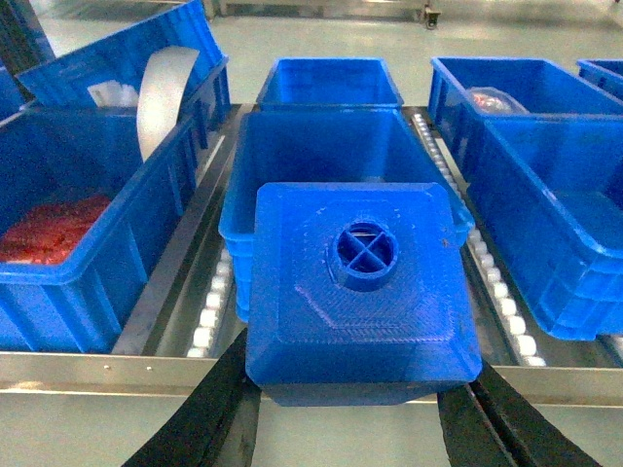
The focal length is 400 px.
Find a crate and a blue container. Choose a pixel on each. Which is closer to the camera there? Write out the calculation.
Crate: pixel (546, 192), depth ≈ 55.3 cm
Blue container: pixel (360, 304), depth ≈ 7.2 cm
Compare the depths: 7.2 < 55.3
Closer to the camera: blue container
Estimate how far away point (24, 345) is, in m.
0.505
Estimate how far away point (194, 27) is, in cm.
97.0
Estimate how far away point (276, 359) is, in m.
0.071
